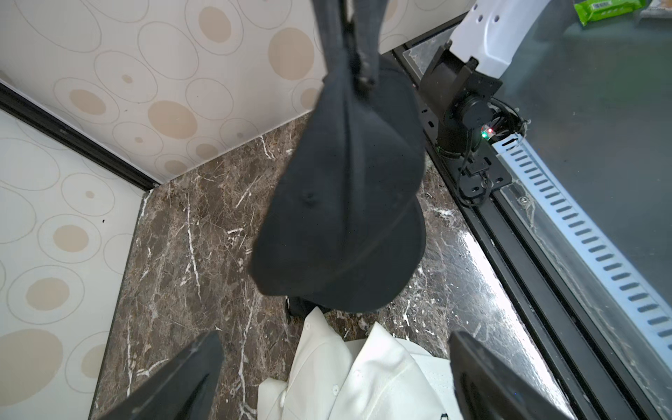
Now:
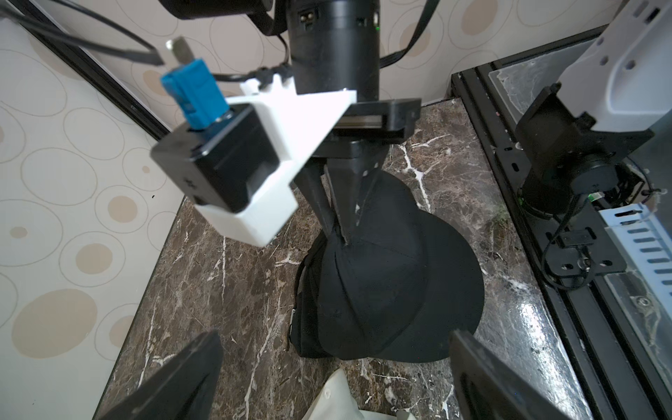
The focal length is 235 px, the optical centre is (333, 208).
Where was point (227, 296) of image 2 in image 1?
[204, 293]
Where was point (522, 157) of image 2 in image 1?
[432, 115]
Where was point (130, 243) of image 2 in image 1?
[86, 272]
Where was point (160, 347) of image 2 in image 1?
[143, 360]
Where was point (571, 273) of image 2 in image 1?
[478, 193]
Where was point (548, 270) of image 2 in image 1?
[463, 195]
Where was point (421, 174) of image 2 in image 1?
hidden
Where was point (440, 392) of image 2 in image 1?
[400, 308]
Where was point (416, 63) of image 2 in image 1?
hidden
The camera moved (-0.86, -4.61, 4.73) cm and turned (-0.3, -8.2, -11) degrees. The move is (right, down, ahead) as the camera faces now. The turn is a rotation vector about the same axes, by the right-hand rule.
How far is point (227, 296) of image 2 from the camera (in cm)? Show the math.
Same point in image 1: (204, 293)
Lens distortion: small
Corrected for the turn = (204, 293) rotated by (0.3, 8.2, 11) degrees = (232, 265)
Shift in y = 265 - 296 = -31 px
Pixels from centre = 265 - 208 = 57 px
Depth = (focal length × move down - pixels from centre × move ahead) / shift = (235 × (-4.61) - 57 × 4.73) / (-31) = (-1083.35 - 269.61) / (-31) = -1352.96 / (-31) = 43.6 cm
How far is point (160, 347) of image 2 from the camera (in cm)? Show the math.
Same point in image 1: (143, 360)
Lens distortion: small, but non-square pixels can throw off triangulation
Depth by eye ≈ 42.9 cm
